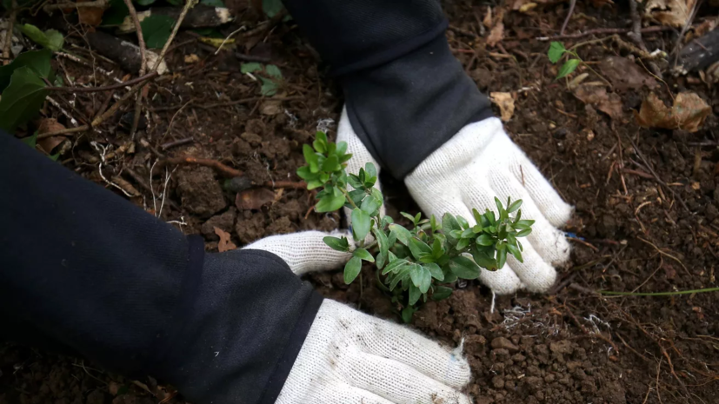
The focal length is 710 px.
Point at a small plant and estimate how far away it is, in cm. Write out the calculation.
Position in the image: (416, 243)
Opposite edges: (297, 174), (520, 261)
Apparent size = √((520 - 297)² + (261 - 174)²) = 239 px
True size ≈ 13.3 cm
Depth = focal length · true size / apparent size = 710 · 13.3 / 239 = 39.5 cm
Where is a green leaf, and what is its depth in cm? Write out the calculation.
Position in the image: (43, 37)
Opposite edges: (18, 27), (62, 44)
Apparent size = √((62 - 18)² + (44 - 27)²) = 47 px
True size ≈ 3.2 cm
Depth = focal length · true size / apparent size = 710 · 3.2 / 47 = 48.3 cm
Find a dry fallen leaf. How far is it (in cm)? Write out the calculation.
Position in the image: (675, 115)
Opposite edges: (634, 114), (710, 111)
Apparent size = √((710 - 634)² + (114 - 111)²) = 76 px
True size ≈ 5.5 cm
Depth = focal length · true size / apparent size = 710 · 5.5 / 76 = 51.4 cm
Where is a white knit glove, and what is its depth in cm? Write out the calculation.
Position in the image: (478, 188)
Opposite edges: (342, 112), (569, 254)
Apparent size = √((569 - 342)² + (254 - 112)²) = 268 px
True size ≈ 18.4 cm
Depth = focal length · true size / apparent size = 710 · 18.4 / 268 = 48.7 cm
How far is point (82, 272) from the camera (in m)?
0.368
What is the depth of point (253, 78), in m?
0.517
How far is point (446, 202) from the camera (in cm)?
48.7
